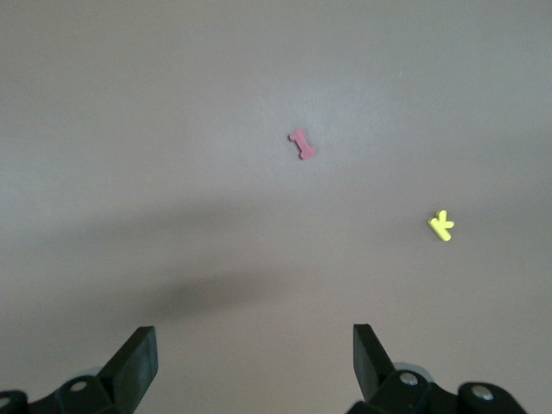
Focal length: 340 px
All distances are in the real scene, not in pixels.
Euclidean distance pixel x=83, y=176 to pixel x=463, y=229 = 42 cm
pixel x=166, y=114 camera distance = 34 cm
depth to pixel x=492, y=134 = 37 cm
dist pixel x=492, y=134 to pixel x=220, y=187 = 31 cm
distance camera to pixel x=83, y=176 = 34 cm
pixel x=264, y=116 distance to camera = 34 cm
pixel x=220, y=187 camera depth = 35 cm
